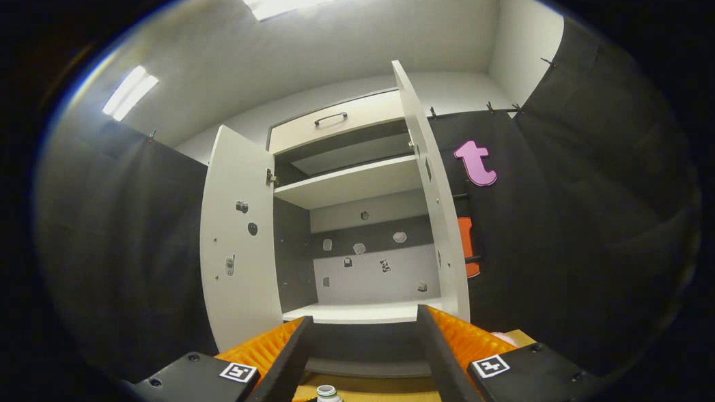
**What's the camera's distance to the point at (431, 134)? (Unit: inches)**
12.8 in.

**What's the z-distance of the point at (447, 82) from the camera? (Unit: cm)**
184.2 cm.

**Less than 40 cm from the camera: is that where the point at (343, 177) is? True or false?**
False.

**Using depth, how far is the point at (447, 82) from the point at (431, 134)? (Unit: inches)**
85.2 in.

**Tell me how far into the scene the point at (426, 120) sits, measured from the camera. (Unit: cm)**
34.0 cm.

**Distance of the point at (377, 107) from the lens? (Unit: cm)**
68.9 cm.

